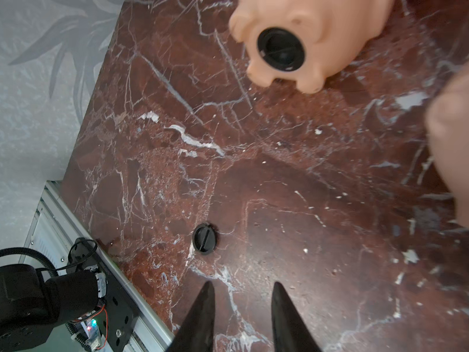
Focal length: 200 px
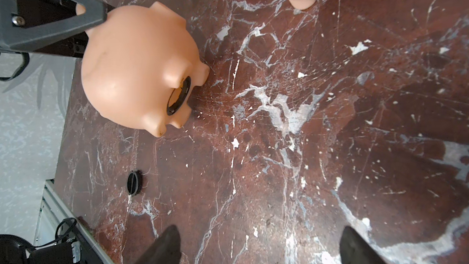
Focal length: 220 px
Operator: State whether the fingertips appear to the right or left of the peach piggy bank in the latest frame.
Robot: right
